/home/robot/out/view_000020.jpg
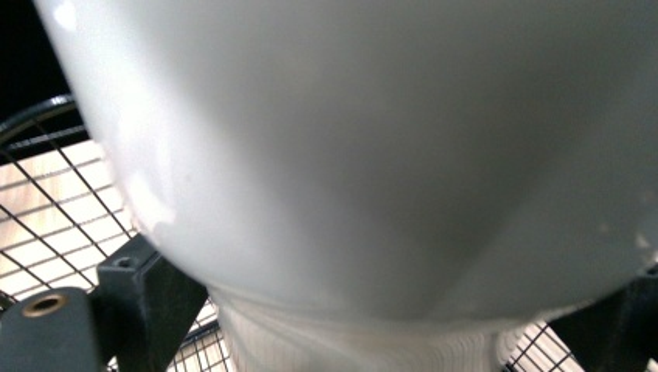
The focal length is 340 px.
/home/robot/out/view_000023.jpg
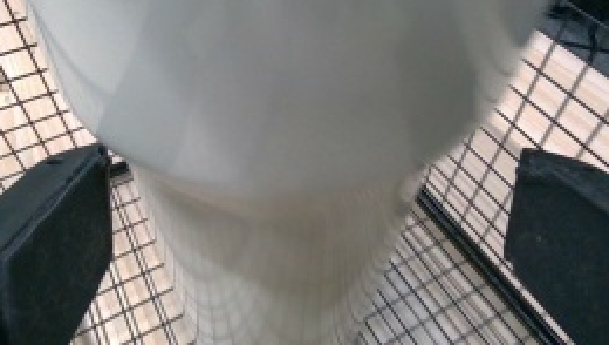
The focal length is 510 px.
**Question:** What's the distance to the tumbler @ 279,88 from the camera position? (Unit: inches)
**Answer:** Estimated at 2.5 inches.

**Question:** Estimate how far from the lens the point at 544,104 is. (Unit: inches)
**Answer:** It's about 12.6 inches away.

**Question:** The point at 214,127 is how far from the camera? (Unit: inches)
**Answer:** It's about 2.7 inches away.

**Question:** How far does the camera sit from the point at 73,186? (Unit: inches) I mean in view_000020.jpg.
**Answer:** The point at 73,186 sits about 14.6 inches away.

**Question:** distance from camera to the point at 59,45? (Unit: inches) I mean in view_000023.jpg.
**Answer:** Roughly 2.7 inches.

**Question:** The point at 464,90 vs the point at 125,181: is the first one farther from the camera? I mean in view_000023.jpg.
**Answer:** No

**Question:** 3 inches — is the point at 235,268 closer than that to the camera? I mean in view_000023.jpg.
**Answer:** No

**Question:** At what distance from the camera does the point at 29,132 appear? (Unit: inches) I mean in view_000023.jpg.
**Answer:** Roughly 11.0 inches.

